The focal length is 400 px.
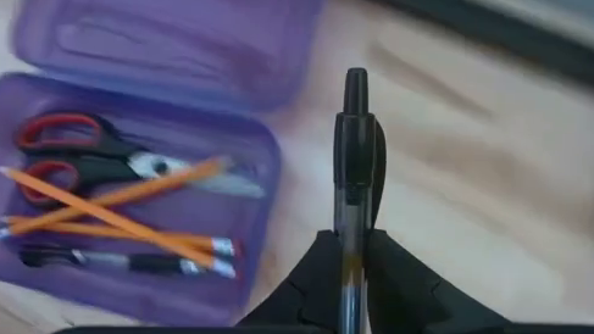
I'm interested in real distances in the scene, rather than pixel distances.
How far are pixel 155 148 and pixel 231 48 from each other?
0.093 meters

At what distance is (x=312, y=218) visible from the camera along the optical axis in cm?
27.1

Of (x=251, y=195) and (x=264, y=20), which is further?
(x=264, y=20)

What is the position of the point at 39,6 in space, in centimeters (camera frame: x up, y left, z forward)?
(11.9, 19.0, 30.0)

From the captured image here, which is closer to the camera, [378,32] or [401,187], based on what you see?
[401,187]

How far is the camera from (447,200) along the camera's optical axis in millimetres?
261

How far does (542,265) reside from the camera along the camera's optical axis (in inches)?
9.62

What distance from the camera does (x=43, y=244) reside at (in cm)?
28.6

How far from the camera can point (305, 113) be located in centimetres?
28.8

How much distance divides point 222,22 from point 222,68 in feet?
0.126

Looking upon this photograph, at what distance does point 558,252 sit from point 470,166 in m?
0.077

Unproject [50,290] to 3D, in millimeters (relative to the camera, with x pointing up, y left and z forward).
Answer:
(-89, 177, 285)

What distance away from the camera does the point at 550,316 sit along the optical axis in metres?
0.238

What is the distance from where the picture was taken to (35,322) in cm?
28.2

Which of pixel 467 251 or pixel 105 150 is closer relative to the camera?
pixel 467 251

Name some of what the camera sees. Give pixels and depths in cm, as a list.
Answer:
- black pen (353,176): 9.7 cm

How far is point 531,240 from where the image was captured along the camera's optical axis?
248 mm

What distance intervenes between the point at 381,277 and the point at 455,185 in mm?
206
